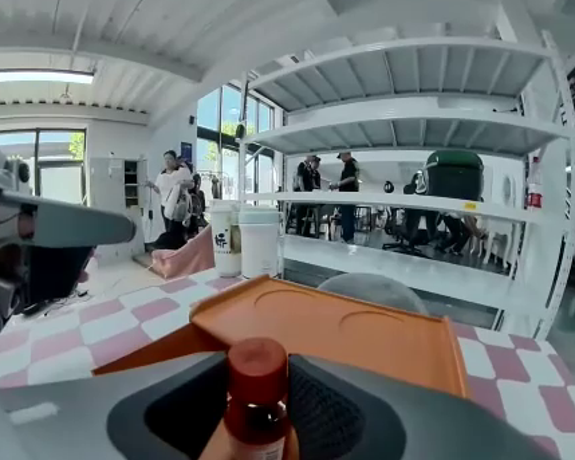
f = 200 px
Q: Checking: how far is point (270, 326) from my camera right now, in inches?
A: 7.0in
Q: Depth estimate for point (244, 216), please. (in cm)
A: 40.7cm
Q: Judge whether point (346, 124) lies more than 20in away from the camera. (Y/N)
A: Y
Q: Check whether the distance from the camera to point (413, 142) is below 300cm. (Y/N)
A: Y
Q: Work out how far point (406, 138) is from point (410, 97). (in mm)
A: 416mm
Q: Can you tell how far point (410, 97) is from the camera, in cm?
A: 129.0cm
